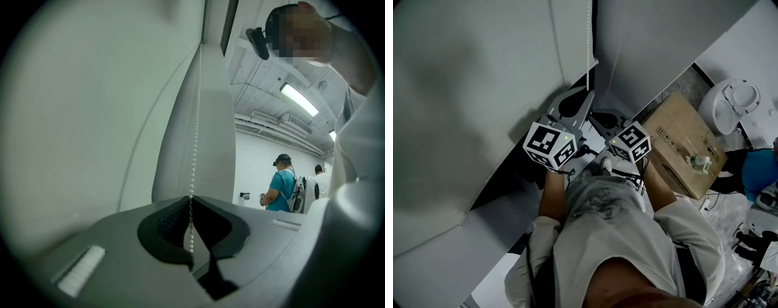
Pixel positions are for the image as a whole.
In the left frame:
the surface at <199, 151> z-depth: 25.6 cm.
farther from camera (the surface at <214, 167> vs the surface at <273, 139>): The surface at <273, 139>.
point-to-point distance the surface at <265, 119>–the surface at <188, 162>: 256.1 cm.
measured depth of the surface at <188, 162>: 24.6 cm.
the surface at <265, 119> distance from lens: 180.6 cm.
